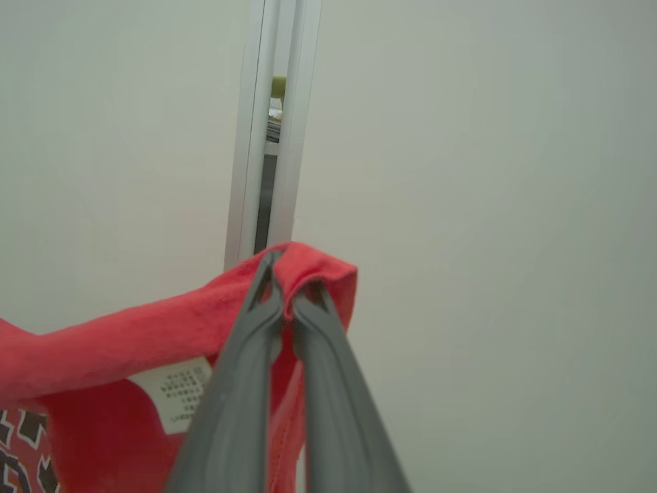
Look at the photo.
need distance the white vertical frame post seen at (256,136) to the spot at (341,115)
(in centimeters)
10.7 centimeters

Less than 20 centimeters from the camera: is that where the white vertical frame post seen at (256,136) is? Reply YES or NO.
NO

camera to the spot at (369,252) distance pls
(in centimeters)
43.8 centimeters

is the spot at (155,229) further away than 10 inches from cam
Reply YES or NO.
YES

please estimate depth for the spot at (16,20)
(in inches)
16.6 inches

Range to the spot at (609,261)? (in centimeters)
41.8 centimeters

